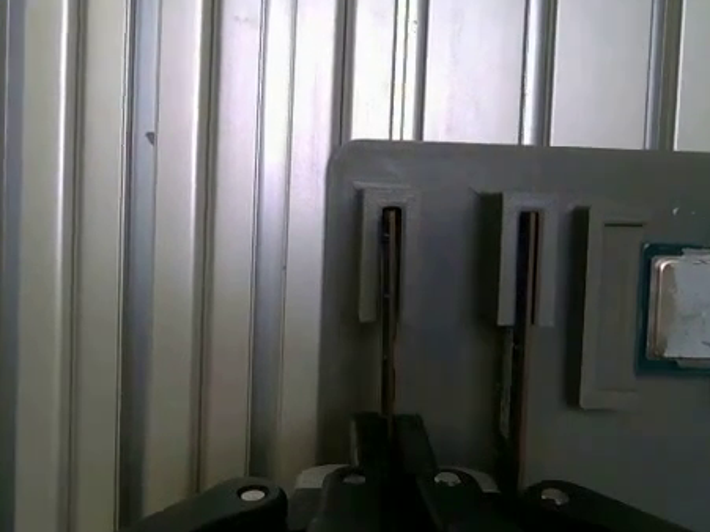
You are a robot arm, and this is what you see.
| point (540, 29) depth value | 19 centimeters |
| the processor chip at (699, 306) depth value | 18 centimeters |
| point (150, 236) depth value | 19 centimeters |
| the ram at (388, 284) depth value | 17 centimeters |
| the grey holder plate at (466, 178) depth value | 18 centimeters |
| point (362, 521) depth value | 10 centimeters |
